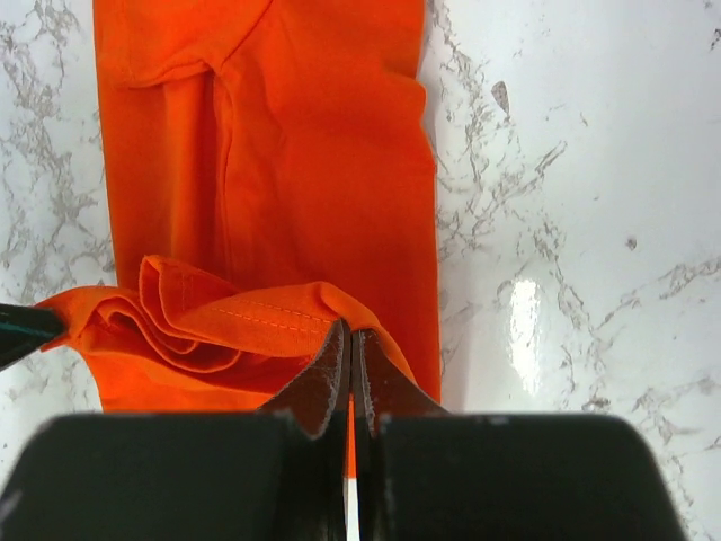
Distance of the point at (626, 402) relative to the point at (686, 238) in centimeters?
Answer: 8.5cm.
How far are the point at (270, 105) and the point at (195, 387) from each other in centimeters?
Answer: 14.3cm.
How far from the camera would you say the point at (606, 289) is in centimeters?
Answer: 21.5cm.
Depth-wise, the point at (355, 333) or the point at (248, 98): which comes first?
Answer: The point at (355, 333).
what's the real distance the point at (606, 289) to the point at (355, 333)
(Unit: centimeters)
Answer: 14.7cm.
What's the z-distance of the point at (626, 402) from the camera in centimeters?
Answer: 21.8cm.
